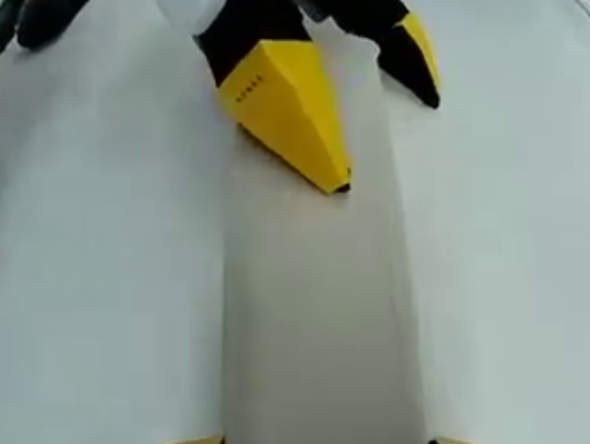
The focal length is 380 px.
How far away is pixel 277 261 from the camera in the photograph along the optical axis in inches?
4.17

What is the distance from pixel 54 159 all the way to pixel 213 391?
15.8 cm

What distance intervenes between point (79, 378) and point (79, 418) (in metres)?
0.02

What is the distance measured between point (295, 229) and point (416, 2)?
8.63 inches

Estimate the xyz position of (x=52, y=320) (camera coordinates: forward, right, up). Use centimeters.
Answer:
(13.9, -11.0, -3.9)

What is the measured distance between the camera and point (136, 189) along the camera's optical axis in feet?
0.54

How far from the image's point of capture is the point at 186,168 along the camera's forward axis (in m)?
0.17

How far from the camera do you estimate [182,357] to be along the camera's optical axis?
128 millimetres

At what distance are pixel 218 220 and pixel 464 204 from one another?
0.10m

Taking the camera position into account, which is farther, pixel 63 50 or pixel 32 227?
pixel 63 50

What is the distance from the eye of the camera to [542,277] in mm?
135

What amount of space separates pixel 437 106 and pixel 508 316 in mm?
109

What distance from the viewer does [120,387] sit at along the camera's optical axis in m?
0.12

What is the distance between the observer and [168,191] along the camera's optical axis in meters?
0.16

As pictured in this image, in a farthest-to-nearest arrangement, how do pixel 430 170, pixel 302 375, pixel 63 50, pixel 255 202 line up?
1. pixel 63 50
2. pixel 430 170
3. pixel 255 202
4. pixel 302 375

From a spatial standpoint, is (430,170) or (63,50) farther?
(63,50)

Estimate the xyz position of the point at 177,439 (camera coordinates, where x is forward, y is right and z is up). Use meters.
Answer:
(0.114, -0.044, -0.076)

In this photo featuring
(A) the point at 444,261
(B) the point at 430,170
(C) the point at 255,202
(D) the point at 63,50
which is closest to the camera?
(C) the point at 255,202

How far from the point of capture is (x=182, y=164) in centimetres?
16.8

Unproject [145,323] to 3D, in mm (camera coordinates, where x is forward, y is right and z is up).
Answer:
(135, -59, -38)

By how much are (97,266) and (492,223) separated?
6.82 inches

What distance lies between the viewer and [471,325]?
0.13 m

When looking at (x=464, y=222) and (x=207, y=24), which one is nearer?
(x=207, y=24)
